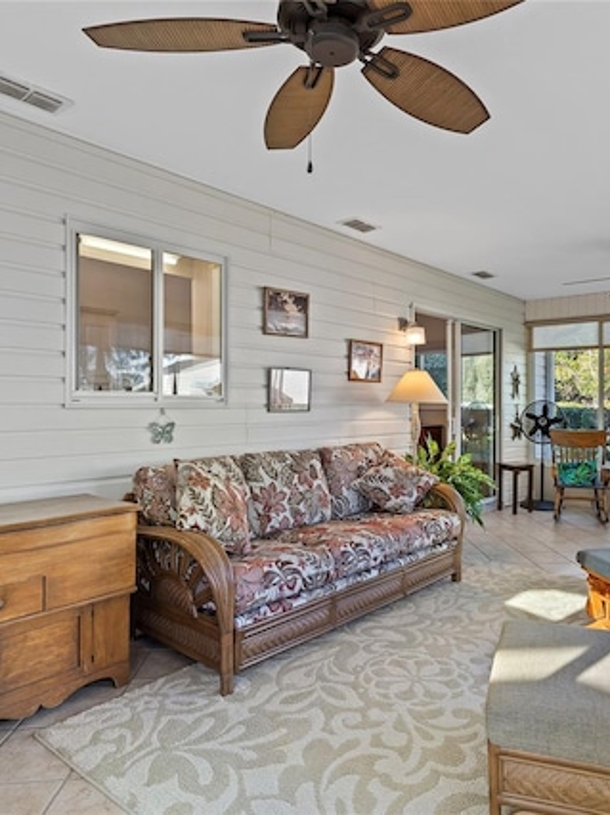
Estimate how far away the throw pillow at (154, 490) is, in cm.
298.4
